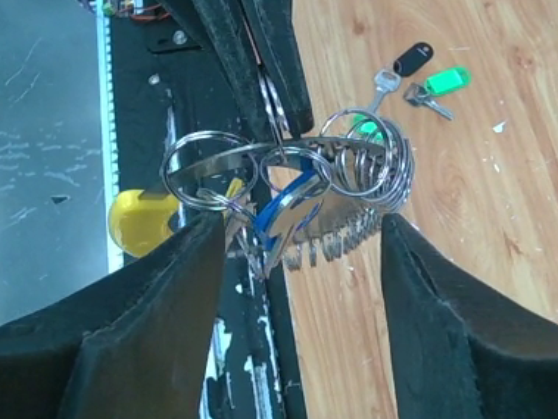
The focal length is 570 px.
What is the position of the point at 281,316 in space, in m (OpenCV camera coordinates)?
(0.003, 0.090, 0.496)

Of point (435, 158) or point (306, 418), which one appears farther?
point (435, 158)

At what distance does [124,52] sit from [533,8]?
16.86 inches

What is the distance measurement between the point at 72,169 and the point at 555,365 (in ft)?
1.777

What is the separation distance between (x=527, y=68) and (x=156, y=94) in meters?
0.371

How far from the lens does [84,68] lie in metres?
0.572

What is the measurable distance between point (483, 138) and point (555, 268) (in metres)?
0.134

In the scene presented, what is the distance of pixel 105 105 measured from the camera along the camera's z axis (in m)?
0.558

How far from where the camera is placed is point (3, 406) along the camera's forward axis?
54 mm

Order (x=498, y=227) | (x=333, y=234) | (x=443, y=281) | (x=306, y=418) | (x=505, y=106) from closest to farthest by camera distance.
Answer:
(x=443, y=281), (x=333, y=234), (x=306, y=418), (x=498, y=227), (x=505, y=106)

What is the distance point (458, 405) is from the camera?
64mm

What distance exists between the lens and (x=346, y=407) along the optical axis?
0.471 m

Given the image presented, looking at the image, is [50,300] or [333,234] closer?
[333,234]

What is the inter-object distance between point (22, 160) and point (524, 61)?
497mm

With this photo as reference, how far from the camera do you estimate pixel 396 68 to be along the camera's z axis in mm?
555

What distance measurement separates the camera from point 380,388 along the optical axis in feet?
1.555

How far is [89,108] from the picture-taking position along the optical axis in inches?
21.96

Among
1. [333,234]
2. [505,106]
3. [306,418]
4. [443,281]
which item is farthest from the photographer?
[505,106]

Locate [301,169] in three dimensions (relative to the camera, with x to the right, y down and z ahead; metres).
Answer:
(0.005, -0.009, 0.130)

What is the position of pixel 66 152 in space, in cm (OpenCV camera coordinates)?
(-19.6, -5.4, 54.6)

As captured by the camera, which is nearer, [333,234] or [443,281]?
[443,281]

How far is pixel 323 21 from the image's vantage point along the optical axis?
1.895ft

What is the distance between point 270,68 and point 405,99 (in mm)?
452
